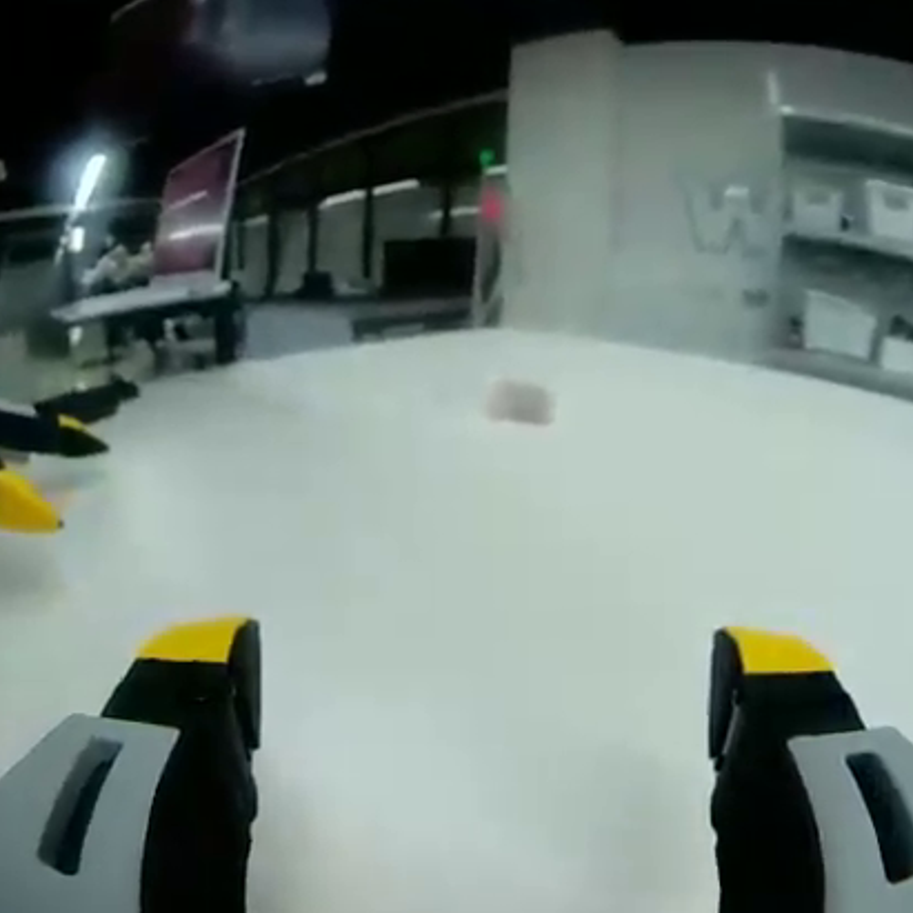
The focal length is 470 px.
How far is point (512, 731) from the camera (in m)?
0.134
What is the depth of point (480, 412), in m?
0.500
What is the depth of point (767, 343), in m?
2.280
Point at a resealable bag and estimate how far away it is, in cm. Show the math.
Pixel: (518, 403)
Edge pixels: (488, 397), (554, 405)
Size in pixels = √((554 − 488)² + (405 − 397)²) = 66 px
Physical size ≈ 7.1 cm
Distance from the camera = focal length × physical size ÷ size in pixels = 470 × 7.1 ÷ 66 = 50.6 cm
